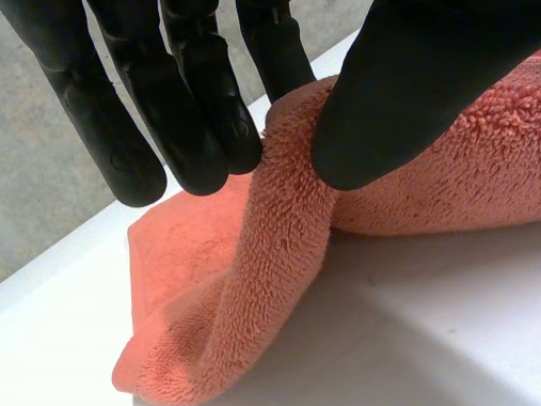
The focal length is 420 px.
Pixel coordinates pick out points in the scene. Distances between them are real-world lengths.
Q: Distance of the spot at (1, 110) relative to the spot at (19, 74)?
A: 2.3 inches
Q: Distance of the spot at (59, 122) relative to the spot at (33, 134)?
A: 1.6 inches
Q: Distance of the spot at (14, 40) relative to the spot at (228, 32)?
A: 12.2 inches
Q: Tell me how far into the scene the spot at (19, 74) sits, measured from the camera.
A: 22.2 inches
Q: How far is the spot at (228, 32) from where the picture was taken?
A: 26.1 inches
Q: Tell me the distance from the viewpoint to the spot at (1, 110).
A: 22.3 inches
